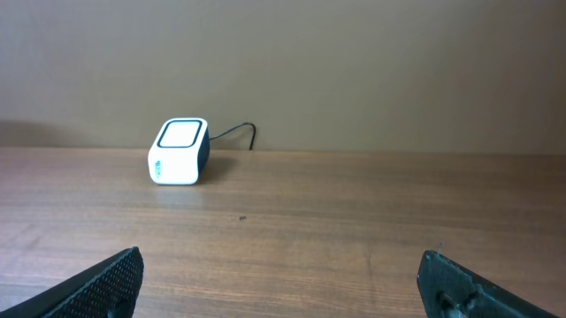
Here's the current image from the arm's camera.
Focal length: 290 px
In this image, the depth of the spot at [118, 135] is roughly 0.67 m.
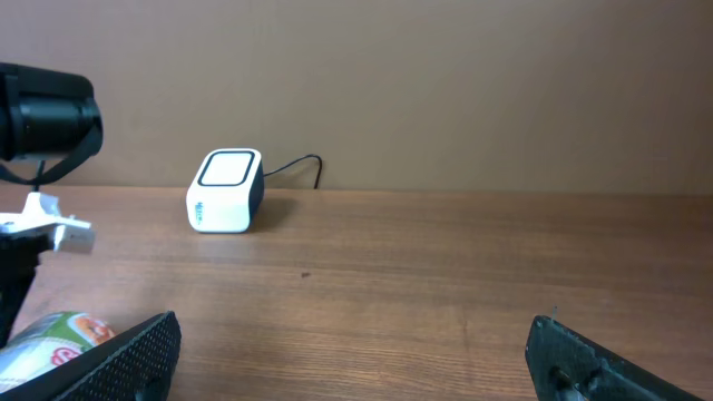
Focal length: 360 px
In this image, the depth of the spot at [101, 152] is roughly 0.67 m.
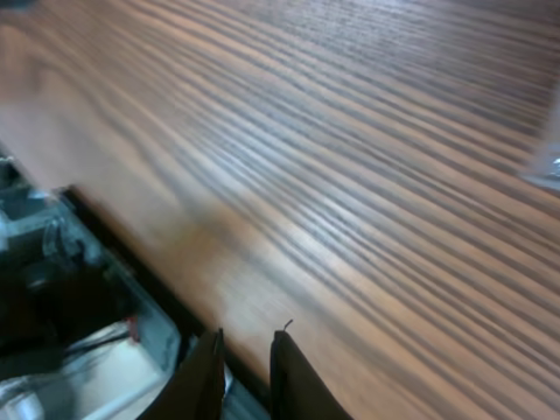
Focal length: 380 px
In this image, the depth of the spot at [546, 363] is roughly 0.16 m.
